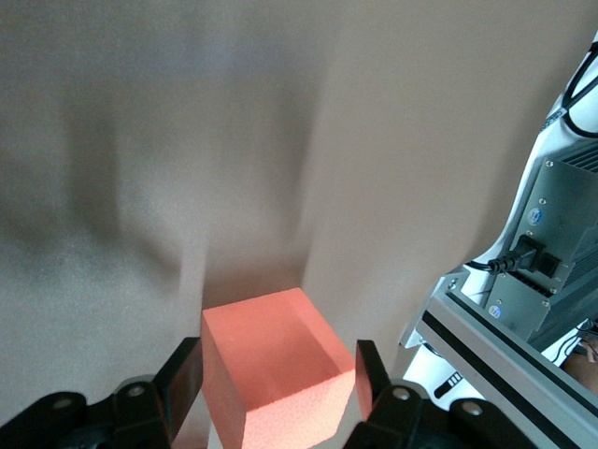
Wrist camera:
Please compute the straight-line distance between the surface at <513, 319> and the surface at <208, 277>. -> 33.5 centimetres
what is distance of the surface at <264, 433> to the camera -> 15.6 centimetres
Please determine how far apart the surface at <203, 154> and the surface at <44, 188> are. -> 5.6 centimetres
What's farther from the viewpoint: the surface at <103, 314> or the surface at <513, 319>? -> the surface at <513, 319>
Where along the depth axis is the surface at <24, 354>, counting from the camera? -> 15.1 centimetres
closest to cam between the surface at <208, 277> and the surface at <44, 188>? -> the surface at <44, 188>
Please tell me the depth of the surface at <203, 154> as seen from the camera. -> 14.6 centimetres
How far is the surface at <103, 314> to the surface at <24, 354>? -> 3.3 centimetres
